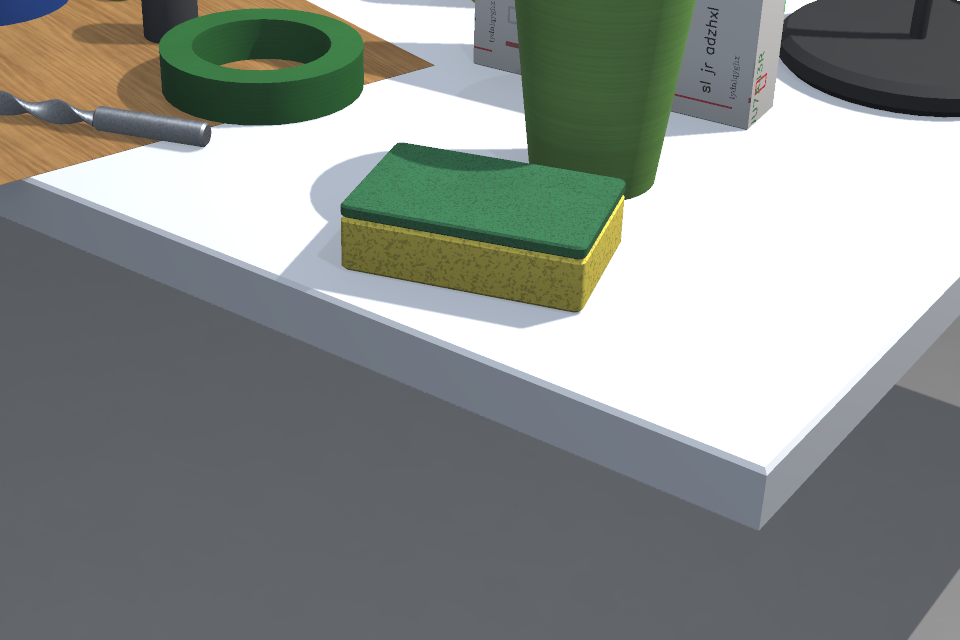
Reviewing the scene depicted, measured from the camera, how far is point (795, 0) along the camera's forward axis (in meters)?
1.078

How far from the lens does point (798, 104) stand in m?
0.932

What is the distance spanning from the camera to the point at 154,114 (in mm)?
863

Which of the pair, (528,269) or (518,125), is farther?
(518,125)

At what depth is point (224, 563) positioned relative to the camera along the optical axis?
1.767 metres

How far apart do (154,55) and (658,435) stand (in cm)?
44.9

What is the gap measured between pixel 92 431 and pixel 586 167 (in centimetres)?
128.2

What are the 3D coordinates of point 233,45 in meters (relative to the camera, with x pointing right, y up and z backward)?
(-0.140, 0.156, -0.955)

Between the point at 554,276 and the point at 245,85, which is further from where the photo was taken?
the point at 245,85

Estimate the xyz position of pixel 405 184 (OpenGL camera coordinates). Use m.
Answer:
(-0.034, 0.061, -0.756)

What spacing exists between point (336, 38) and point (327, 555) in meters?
0.948

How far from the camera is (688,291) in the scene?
746 millimetres

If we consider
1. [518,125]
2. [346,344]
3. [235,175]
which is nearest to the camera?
[346,344]

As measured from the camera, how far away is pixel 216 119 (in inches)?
34.93

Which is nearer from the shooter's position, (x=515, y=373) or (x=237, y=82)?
(x=515, y=373)

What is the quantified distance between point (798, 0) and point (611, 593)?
82.8 centimetres

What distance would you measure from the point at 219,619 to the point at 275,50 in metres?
0.871

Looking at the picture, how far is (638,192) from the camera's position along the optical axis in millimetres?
825

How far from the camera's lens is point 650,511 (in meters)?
1.867

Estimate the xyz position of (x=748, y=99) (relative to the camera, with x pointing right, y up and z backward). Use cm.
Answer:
(14.2, 11.7, -89.0)

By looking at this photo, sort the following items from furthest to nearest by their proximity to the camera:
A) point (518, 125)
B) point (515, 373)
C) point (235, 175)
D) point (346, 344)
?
point (518, 125), point (235, 175), point (346, 344), point (515, 373)

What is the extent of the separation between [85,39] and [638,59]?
371 mm

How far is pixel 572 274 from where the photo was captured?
716 millimetres
